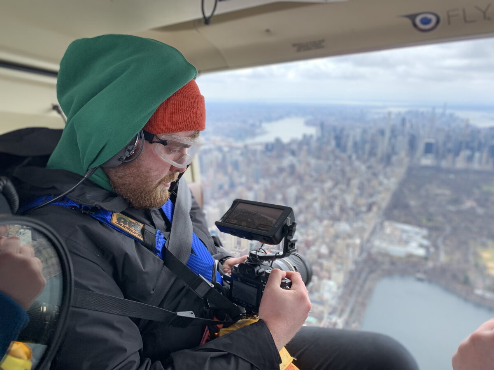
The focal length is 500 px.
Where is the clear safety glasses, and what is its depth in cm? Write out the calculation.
Position in the image: (174, 148)
Edge pixels: (144, 138), (194, 154)
Size in the image = √((194 − 144)² + (154 − 138)²) = 52 px
True size ≈ 10.6 cm
Distance = focal length × true size ÷ size in the image = 500 × 10.6 ÷ 52 = 101.9 cm
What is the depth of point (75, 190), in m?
0.92
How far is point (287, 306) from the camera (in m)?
0.92
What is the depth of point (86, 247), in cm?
86.8
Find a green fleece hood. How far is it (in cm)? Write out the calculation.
Position in the image: (112, 96)
Edge pixels: (56, 167), (155, 40)
Size in the image = √((155 − 56)² + (167 − 40)²) = 161 px
True size ≈ 30.0 cm
Distance = focal length × true size ÷ size in the image = 500 × 30.0 ÷ 161 = 93.2 cm
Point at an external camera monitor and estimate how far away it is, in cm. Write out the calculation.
Position in the image: (256, 221)
Edge pixels: (216, 221), (293, 221)
Size in the image = 293 − 216 = 77 px
True size ≈ 14.9 cm
Distance = focal length × true size ÷ size in the image = 500 × 14.9 ÷ 77 = 96.8 cm
